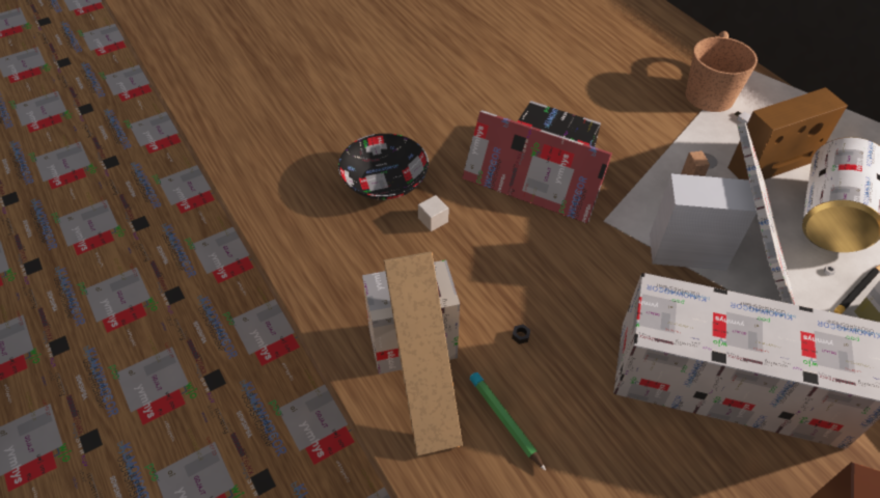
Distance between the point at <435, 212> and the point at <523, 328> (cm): 16 centimeters
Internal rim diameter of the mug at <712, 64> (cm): 7 centimeters
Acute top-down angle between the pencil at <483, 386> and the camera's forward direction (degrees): 33 degrees
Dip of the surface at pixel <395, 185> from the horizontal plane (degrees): 0 degrees
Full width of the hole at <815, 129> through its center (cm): 2 centimeters
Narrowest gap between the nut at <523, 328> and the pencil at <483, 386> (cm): 5 centimeters
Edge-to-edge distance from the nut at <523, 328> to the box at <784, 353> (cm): 9 centimeters
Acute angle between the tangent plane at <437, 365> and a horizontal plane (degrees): 48 degrees
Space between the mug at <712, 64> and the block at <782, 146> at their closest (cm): 8 centimeters
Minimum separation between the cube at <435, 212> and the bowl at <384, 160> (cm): 2 centimeters
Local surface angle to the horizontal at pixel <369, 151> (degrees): 47 degrees
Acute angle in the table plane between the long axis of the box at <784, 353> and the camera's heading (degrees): 75 degrees
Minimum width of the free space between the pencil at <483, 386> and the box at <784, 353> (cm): 9 centimeters
